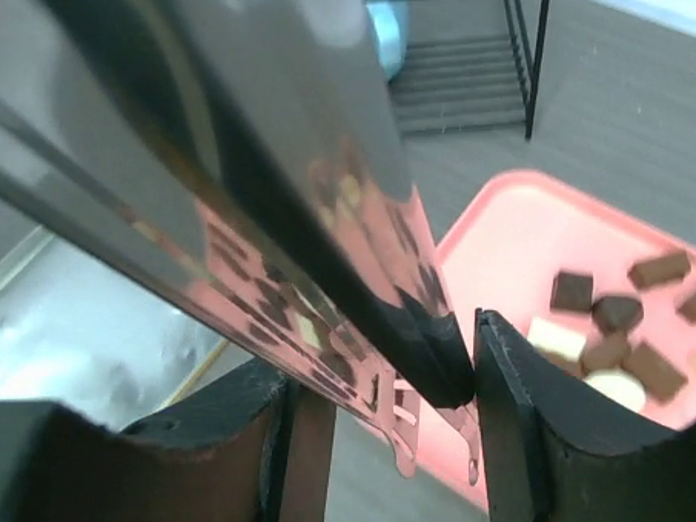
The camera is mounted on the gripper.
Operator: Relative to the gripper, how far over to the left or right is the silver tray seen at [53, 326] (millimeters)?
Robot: 256 millimetres to the left
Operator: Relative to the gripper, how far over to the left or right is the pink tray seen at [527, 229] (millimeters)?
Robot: 80 millimetres to the right
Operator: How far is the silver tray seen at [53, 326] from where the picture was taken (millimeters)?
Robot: 421 millimetres
